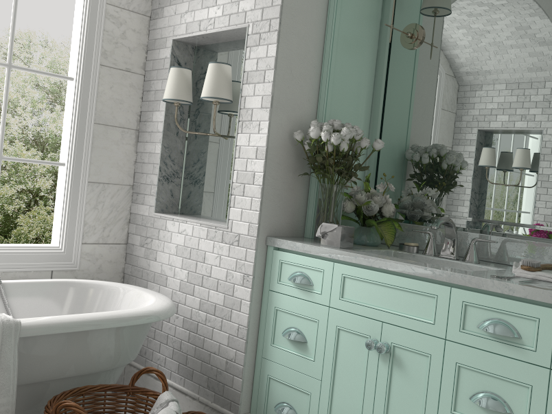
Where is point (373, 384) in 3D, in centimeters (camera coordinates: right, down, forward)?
(43, 77, 269)

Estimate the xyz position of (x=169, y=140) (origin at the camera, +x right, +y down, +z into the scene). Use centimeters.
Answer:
(-67, -42, 381)

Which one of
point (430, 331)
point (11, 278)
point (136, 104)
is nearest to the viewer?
point (430, 331)

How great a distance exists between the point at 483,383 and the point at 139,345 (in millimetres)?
1590

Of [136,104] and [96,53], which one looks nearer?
[96,53]

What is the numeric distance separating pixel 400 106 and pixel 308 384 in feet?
5.35

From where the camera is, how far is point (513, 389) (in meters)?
2.28

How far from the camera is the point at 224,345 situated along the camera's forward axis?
129 inches

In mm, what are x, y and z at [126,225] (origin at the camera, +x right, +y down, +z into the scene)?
(-980, 122, 3969)

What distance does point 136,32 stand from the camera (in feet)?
12.7

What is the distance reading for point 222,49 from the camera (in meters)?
3.69

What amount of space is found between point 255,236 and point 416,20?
60.9 inches

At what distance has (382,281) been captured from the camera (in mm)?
2683

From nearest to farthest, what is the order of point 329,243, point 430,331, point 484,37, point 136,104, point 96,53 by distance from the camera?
point 430,331 → point 329,243 → point 484,37 → point 96,53 → point 136,104

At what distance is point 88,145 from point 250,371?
5.54 ft

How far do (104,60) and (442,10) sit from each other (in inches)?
79.9

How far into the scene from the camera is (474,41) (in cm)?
321

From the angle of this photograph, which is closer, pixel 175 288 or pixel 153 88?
pixel 175 288

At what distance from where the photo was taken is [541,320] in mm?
2212

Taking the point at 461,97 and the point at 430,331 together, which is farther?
the point at 461,97

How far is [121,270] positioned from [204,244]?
84cm

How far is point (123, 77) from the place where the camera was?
3.84 m

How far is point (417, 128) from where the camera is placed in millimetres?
3424
